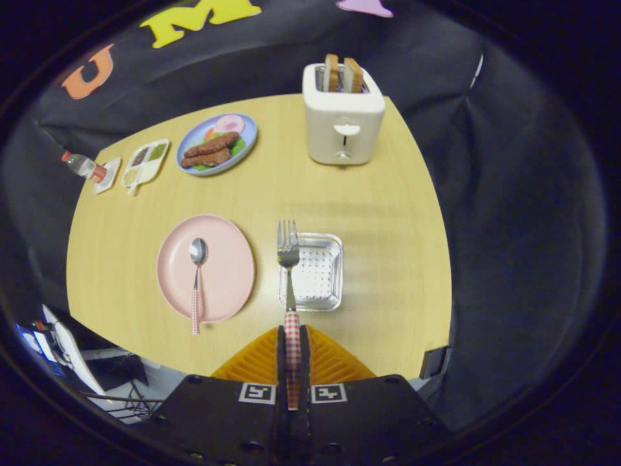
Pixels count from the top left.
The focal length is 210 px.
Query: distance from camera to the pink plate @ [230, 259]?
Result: 13.3 inches
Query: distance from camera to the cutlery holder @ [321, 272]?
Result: 12.3 inches
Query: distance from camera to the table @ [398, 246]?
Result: 13.5 inches
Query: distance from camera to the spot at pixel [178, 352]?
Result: 11.3 inches
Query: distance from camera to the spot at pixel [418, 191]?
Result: 14.8 inches
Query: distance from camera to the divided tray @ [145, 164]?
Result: 15.6 inches
